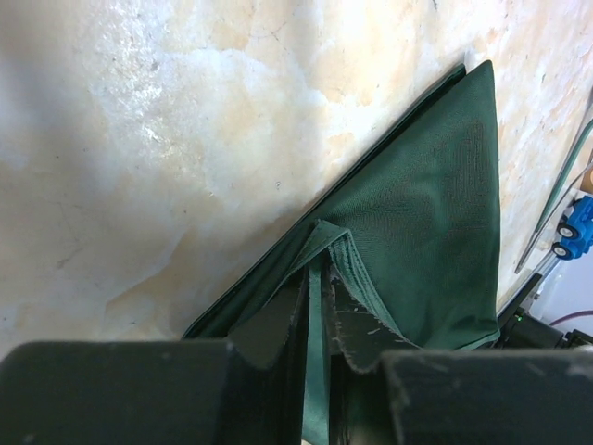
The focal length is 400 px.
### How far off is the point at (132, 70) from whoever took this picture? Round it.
The image puts the point at (132, 70) at a depth of 0.08 m.

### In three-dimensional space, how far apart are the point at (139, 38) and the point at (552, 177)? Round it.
The vector from the point at (139, 38) to the point at (552, 177) has a length of 0.42 m.

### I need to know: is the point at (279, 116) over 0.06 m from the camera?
yes

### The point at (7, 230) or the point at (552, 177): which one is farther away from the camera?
Of the two, the point at (7, 230) and the point at (552, 177), the farther is the point at (552, 177).

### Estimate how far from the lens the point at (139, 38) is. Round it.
From the viewpoint of this photo, the point at (139, 38) is 0.08 m away.

